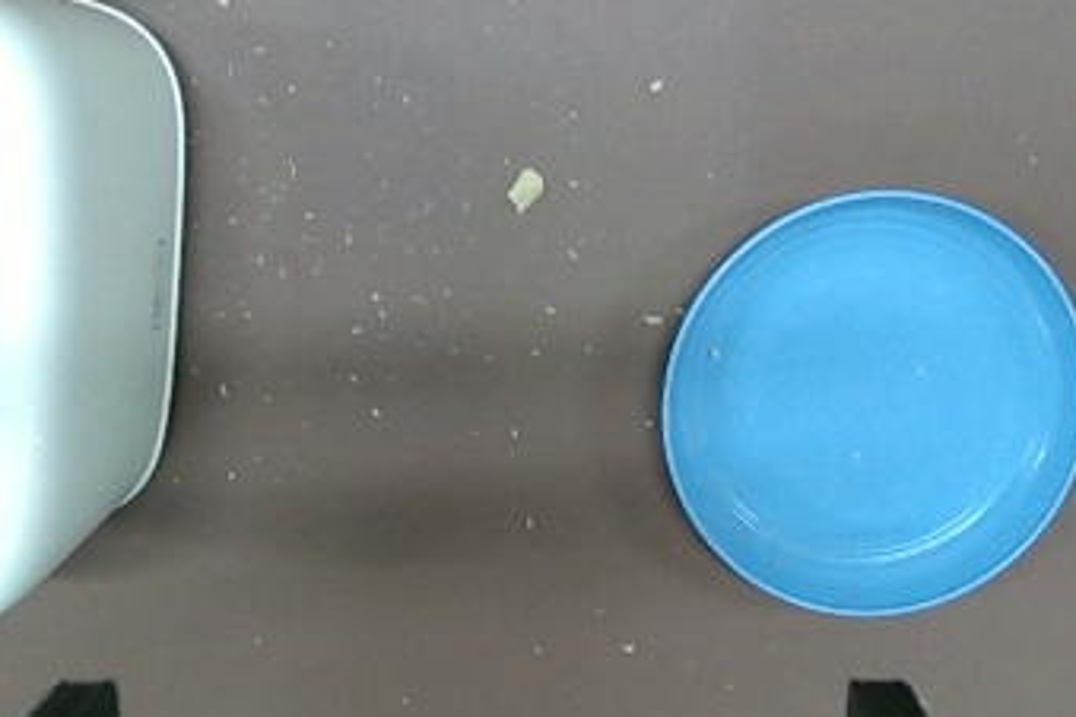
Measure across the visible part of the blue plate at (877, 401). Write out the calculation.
Real size: about 19.9 cm
Opposite edges: (877, 191), (877, 617)
Size in pixels = 617 - 191 = 426 px
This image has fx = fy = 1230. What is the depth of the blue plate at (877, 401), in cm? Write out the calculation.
Distance = focal length * real size / size in pixels = 1230 * 19.9 / 426 = 57.5 cm
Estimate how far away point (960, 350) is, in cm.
57.3
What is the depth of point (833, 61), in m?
0.561
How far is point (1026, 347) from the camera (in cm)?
57.0
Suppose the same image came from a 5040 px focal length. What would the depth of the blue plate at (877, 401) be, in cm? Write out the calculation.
Distance = focal length * real size / size in pixels = 5040 * 19.9 / 426 = 235.4 cm
